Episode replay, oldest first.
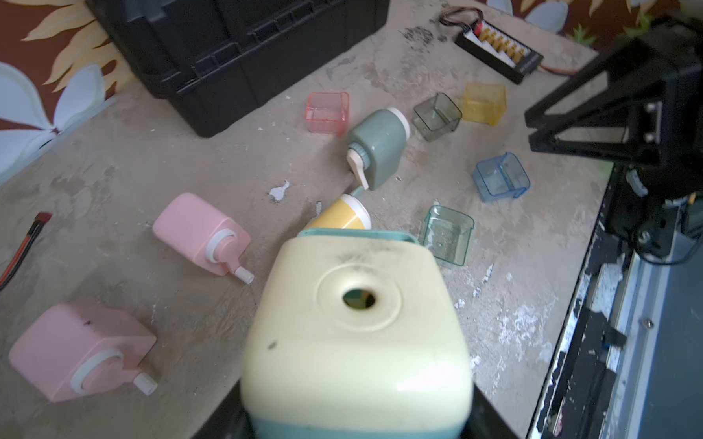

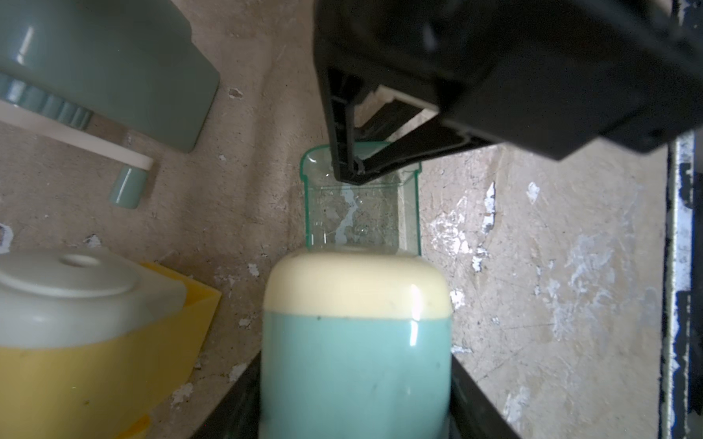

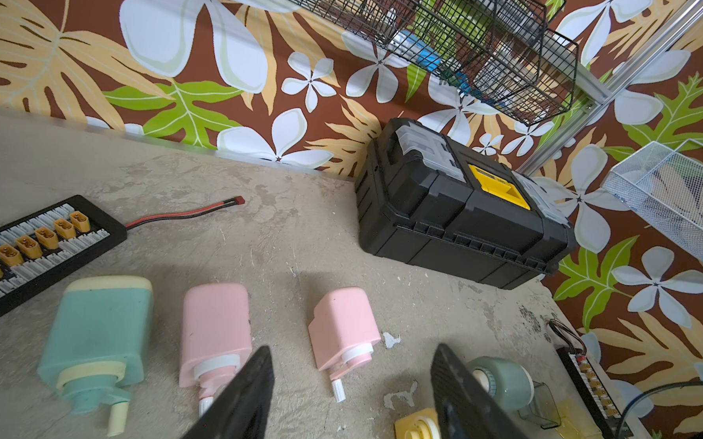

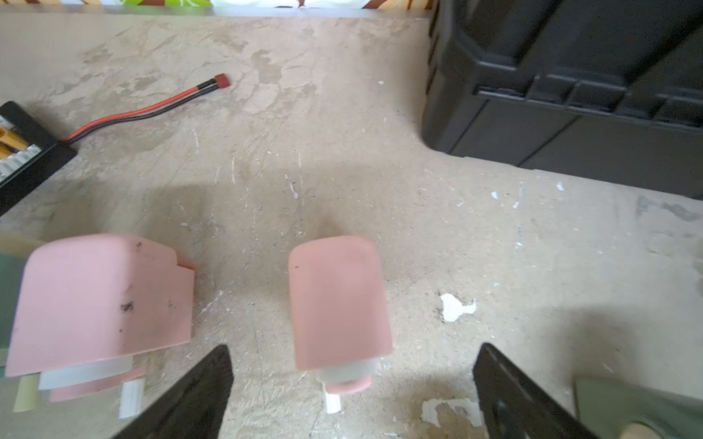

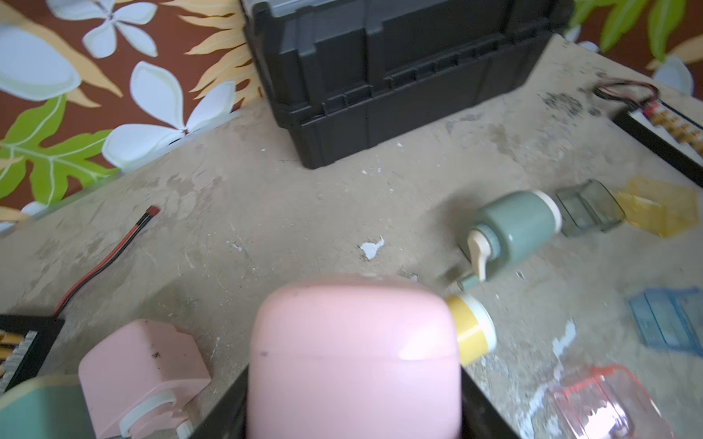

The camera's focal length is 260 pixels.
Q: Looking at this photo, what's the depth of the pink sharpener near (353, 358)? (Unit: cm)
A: 6.1 cm
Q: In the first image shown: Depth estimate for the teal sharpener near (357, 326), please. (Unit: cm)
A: 6.1 cm
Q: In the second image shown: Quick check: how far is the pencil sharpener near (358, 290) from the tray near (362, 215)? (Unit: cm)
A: 8.4 cm
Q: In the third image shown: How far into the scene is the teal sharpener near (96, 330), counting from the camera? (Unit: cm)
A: 19.8 cm
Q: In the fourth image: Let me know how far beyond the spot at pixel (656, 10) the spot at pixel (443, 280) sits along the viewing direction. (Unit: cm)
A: 10.6 cm
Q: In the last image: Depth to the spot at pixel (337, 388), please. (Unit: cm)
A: 6.0 cm
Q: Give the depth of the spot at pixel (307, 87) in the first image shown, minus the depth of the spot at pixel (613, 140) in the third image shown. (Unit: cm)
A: -21.0 cm
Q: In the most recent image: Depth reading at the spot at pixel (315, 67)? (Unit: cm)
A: 25.6 cm
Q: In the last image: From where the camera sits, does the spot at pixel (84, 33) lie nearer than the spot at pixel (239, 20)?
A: yes
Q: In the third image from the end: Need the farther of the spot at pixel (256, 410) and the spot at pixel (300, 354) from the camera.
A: the spot at pixel (300, 354)
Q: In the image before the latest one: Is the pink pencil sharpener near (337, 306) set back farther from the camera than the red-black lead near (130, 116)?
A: no
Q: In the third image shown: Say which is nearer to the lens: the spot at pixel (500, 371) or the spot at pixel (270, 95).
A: the spot at pixel (500, 371)
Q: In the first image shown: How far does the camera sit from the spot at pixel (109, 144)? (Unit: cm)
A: 40.2 cm
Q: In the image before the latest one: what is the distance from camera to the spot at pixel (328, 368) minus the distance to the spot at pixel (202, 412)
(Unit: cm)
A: 5.8 cm
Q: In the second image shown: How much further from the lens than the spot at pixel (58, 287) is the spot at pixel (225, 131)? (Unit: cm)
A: 8.0 cm
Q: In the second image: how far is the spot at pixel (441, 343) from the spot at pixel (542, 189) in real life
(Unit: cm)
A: 12.1 cm
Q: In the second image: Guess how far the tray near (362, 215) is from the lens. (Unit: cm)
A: 15.1 cm
